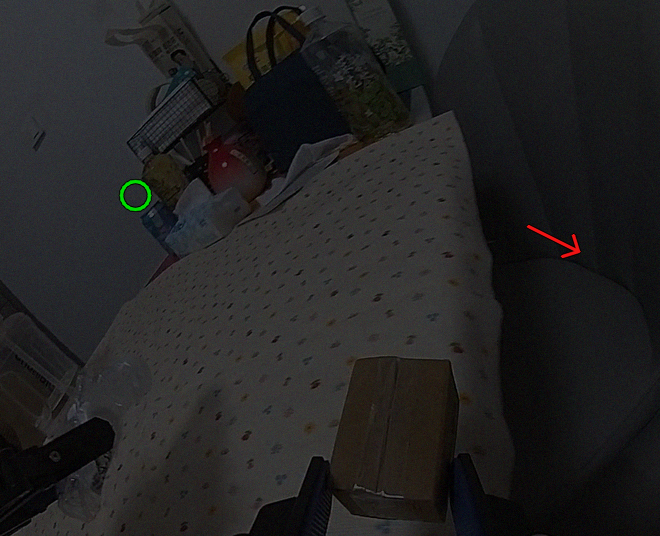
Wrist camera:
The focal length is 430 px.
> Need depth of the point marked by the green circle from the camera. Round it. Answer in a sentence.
From where the picture was taken, the point marked by the green circle is about 1.23 metres away.
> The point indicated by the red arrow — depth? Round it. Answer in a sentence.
The point indicated by the red arrow appears at a camera distance of 0.60 metres.
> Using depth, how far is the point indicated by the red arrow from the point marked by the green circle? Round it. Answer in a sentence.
The direct distance between the point indicated by the red arrow and the point marked by the green circle works out to 1.20 metres.
